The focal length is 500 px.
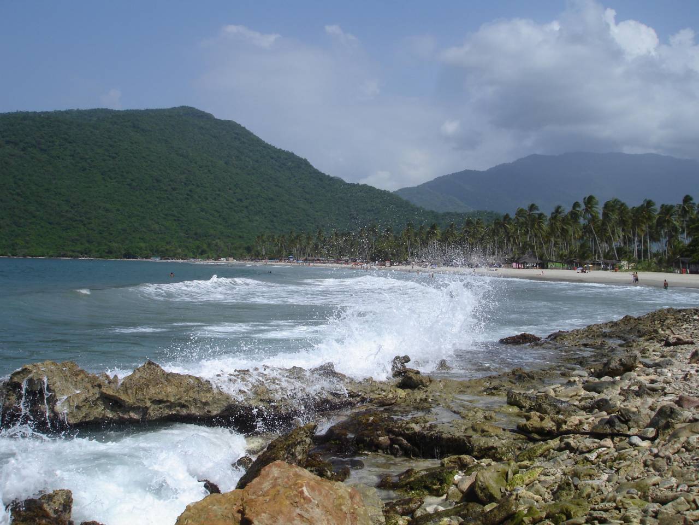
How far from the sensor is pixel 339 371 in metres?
10.2

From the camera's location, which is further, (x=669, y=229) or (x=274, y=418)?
(x=669, y=229)

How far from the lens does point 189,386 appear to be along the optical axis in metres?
8.02

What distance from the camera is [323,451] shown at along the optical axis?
274 inches

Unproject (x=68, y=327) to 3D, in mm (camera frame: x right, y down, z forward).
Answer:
(-9978, 2298, 17625)

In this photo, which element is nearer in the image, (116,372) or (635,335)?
(116,372)

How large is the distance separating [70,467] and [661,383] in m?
9.45

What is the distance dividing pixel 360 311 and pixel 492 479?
15829 millimetres

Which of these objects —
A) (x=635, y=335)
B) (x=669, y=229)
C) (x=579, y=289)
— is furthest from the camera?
(x=669, y=229)

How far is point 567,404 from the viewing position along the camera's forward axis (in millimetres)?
7961

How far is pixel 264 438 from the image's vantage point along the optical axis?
746 cm

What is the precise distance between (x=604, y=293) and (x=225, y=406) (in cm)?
3664

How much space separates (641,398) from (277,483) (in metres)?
6.58

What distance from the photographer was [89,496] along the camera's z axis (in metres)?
5.30

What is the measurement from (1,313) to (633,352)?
23631 mm

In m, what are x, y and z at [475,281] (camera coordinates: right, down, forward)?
(12.58, 1.93, 49.38)

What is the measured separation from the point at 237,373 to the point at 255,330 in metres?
8.70

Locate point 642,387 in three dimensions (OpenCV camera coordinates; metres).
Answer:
(4.91, 2.09, 8.31)

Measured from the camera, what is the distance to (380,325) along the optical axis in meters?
15.1

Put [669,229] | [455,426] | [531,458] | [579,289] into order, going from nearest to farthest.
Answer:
[531,458] → [455,426] → [579,289] → [669,229]

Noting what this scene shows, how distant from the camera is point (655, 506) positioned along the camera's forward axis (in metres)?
3.99

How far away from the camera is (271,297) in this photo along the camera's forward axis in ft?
102
